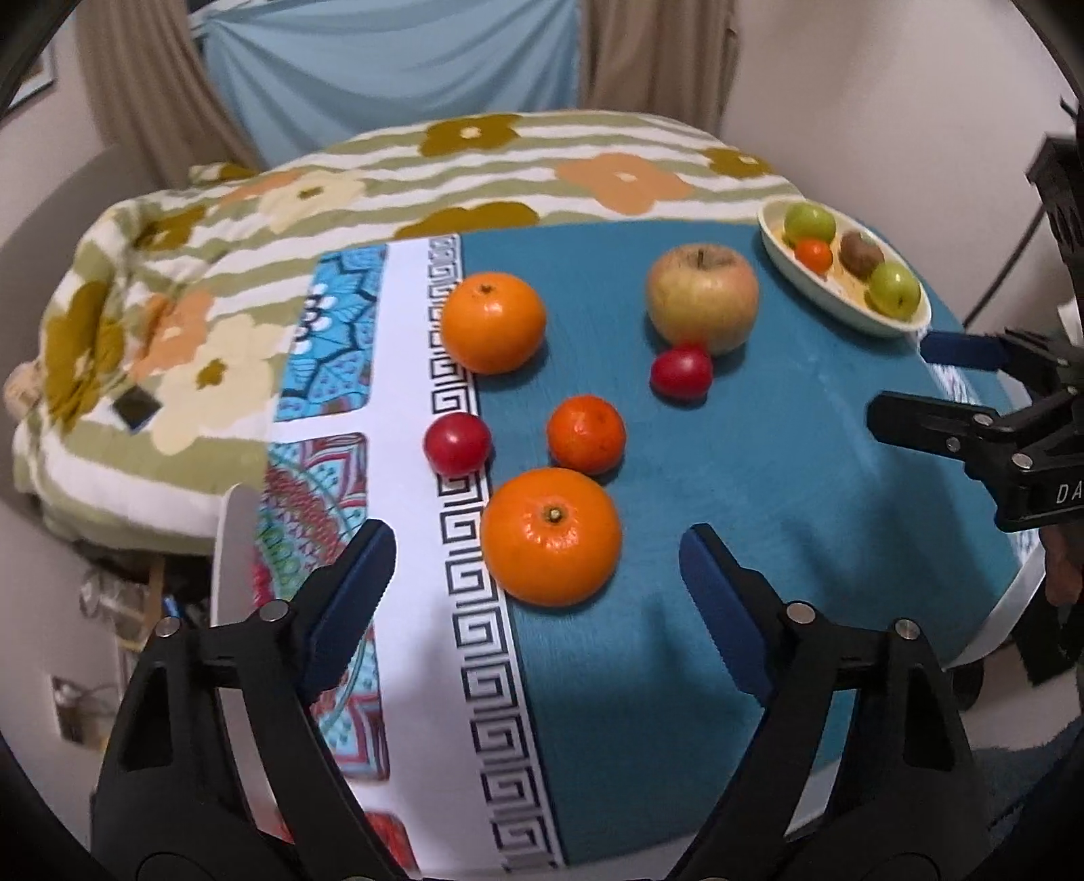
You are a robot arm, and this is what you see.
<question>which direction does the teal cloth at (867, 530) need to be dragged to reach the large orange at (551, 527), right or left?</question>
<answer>left</answer>
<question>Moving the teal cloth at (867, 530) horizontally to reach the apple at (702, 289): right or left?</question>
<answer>left</answer>
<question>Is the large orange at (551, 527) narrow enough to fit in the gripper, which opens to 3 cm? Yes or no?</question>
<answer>No.</answer>
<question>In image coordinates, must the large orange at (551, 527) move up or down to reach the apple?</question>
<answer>up</answer>
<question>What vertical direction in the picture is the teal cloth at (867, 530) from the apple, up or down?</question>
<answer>down</answer>
